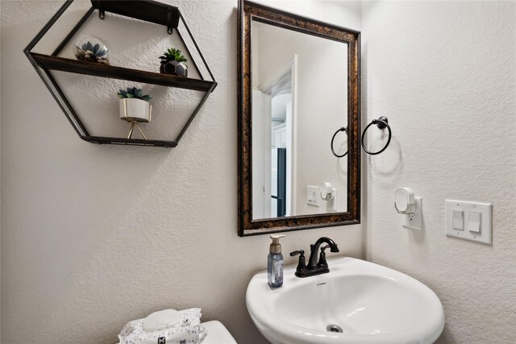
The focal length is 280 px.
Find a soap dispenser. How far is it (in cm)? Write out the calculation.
Position in the image: (275, 263)
Endpoints: (274, 287), (276, 234)
Apparent size = √((276 - 274)² + (287 - 234)²) = 53 px
Real size ≈ 15.9 cm
Depth = focal length × real size / apparent size = 280 × 15.9 / 53 = 84.0 cm
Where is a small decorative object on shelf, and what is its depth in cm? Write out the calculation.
Position in the image: (135, 108)
Endpoints: (130, 87), (144, 138)
Apparent size = √((144 - 130)² + (138 - 87)²) = 53 px
Real size ≈ 14.7 cm
Depth = focal length × real size / apparent size = 280 × 14.7 / 53 = 77.7 cm
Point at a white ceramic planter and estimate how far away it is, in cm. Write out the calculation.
Position in the image: (135, 109)
Endpoints: (120, 107), (151, 113)
Apparent size = √((151 - 120)² + (113 - 107)²) = 32 px
Real size ≈ 8.5 cm
Depth = focal length × real size / apparent size = 280 × 8.5 / 32 = 74.4 cm
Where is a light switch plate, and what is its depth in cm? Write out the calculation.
Position in the image: (467, 213)
Endpoints: (444, 207), (491, 234)
Apparent size = √((491 - 444)² + (234 - 207)²) = 54 px
Real size ≈ 14.6 cm
Depth = focal length × real size / apparent size = 280 × 14.6 / 54 = 75.7 cm
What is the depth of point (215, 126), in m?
0.913
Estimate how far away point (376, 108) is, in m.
1.067
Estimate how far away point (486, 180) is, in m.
0.747
